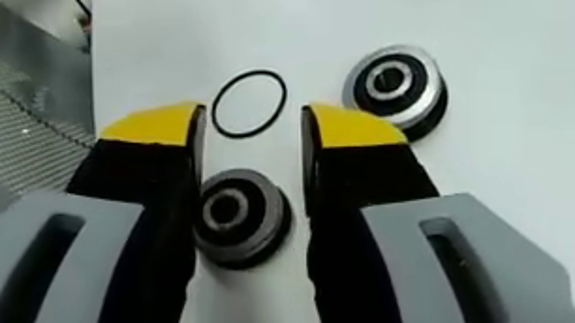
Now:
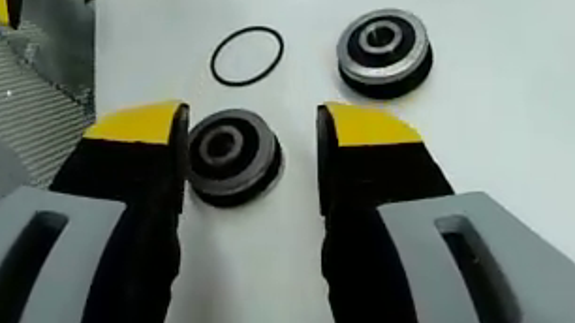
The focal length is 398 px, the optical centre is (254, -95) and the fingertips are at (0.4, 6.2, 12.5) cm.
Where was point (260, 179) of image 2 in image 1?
[268, 243]
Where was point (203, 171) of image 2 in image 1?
[210, 237]
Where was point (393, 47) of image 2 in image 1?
[404, 91]
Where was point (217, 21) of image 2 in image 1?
[216, 64]
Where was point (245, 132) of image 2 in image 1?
[250, 195]
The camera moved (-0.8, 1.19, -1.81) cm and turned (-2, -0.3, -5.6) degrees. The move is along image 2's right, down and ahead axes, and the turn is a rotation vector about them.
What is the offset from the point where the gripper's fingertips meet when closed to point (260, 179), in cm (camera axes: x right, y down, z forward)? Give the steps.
Same point in image 1: (268, 243)
Lens distortion: too large to triangulate
Estimated depth ≈ 12.6 cm
Right of the camera ≈ 0.2 cm
Down from the camera ≈ 10.5 cm
From the fingertips = (right, down, depth) - fingertips = (0.2, 10.5, 12.6) - (0.4, 6.2, 12.5) = (-0.2, 4.3, 0.1) cm
Between the fingers? no
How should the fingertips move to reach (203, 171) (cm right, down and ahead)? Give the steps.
Same point in image 1: (210, 237)
Lens distortion: too large to triangulate
Estimated depth ≈ 13.3 cm
Right of the camera ≈ -2.0 cm
Down from the camera ≈ 10.7 cm
From the fingertips = (right, down, depth) - fingertips = (-2.0, 10.7, 13.3) - (0.4, 6.2, 12.5) = (-2.4, 4.5, 0.8) cm
Between the fingers? no
